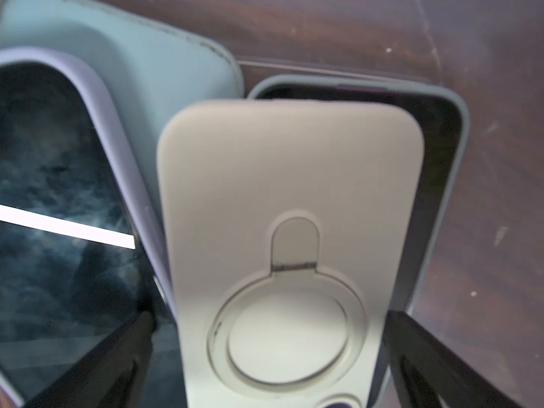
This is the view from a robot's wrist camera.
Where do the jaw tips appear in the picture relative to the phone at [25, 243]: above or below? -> below
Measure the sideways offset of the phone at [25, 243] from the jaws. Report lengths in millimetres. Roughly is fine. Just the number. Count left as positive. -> 74
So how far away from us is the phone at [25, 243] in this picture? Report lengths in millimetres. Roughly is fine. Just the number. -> 83
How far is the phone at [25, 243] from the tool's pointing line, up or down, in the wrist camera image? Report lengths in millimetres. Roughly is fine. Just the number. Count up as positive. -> 34
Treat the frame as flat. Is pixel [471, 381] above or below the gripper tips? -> below
